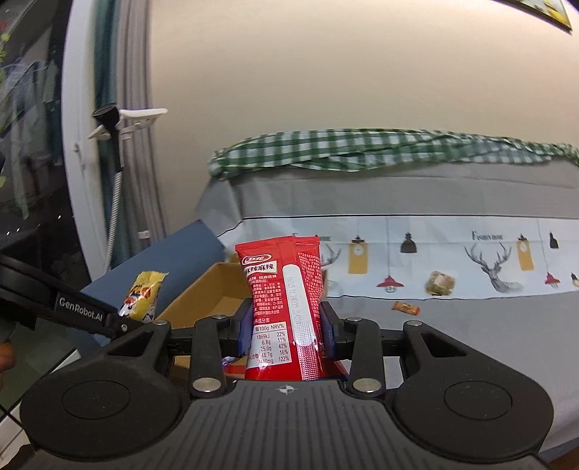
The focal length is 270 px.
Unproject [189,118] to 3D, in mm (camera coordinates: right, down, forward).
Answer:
(-415, -489, 1013)

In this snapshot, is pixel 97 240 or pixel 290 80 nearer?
pixel 290 80

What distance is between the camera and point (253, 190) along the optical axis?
0.853 m

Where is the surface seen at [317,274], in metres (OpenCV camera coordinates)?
(0.015, 0.022, 0.148)

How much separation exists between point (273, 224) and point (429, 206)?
486mm

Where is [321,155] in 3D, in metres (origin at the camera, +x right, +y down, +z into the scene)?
(0.095, -0.241, 0.794)

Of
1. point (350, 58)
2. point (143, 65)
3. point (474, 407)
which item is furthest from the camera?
point (143, 65)

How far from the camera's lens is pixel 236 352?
3.60 inches

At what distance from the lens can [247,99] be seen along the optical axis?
940 millimetres

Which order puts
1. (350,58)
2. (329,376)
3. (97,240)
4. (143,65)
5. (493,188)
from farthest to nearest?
(97,240) → (143,65) → (350,58) → (493,188) → (329,376)

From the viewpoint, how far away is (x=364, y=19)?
2.468 ft

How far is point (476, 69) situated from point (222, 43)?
1003mm

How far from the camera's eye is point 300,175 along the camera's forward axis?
2.703 ft

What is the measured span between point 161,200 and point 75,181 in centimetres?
42.6

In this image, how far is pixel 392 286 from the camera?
2.252 ft

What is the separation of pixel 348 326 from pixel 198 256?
63.8cm

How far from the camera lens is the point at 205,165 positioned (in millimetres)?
1054

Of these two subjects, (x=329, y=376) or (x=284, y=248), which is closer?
(x=329, y=376)

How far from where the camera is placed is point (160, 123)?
3.441ft

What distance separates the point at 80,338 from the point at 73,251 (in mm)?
862

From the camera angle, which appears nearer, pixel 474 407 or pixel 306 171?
pixel 474 407

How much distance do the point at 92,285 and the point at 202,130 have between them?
0.781 metres

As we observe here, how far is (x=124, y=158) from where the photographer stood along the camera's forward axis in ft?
2.634
